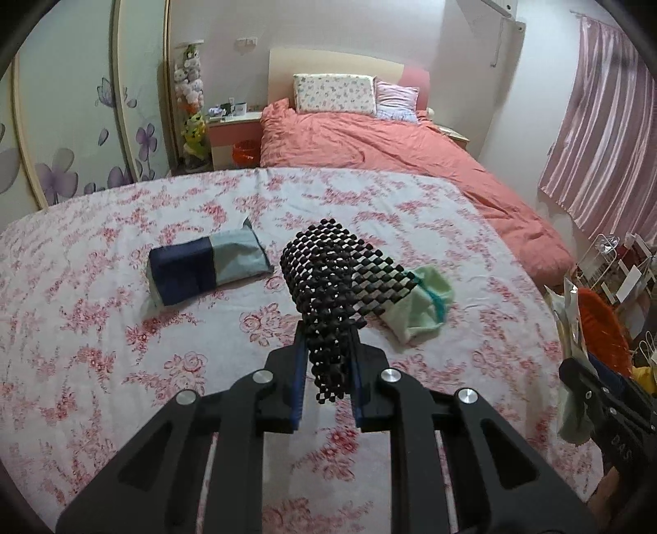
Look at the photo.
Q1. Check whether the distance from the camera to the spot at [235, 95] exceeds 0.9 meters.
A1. Yes

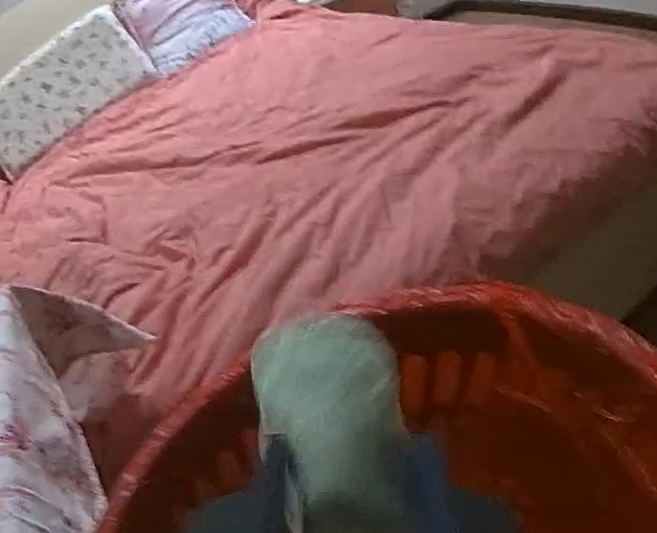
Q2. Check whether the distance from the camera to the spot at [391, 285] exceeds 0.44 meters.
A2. Yes

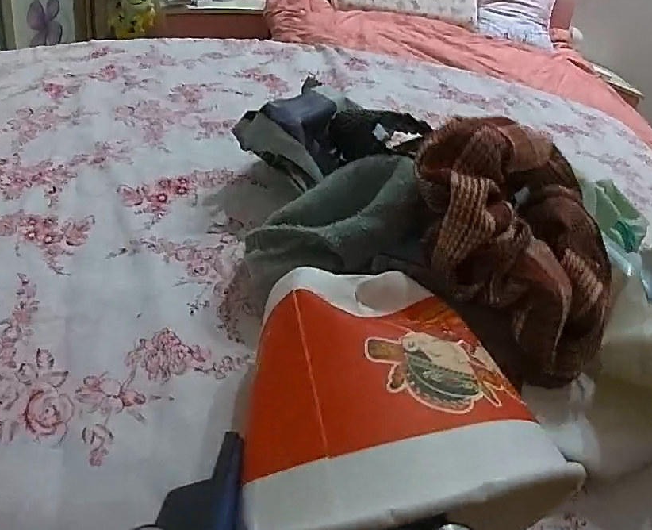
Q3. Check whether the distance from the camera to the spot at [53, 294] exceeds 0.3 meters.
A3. No

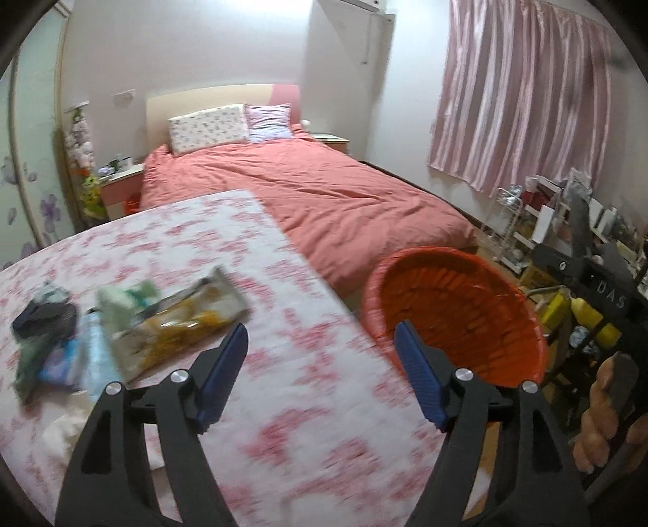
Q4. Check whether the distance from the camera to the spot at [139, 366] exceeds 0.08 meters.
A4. Yes

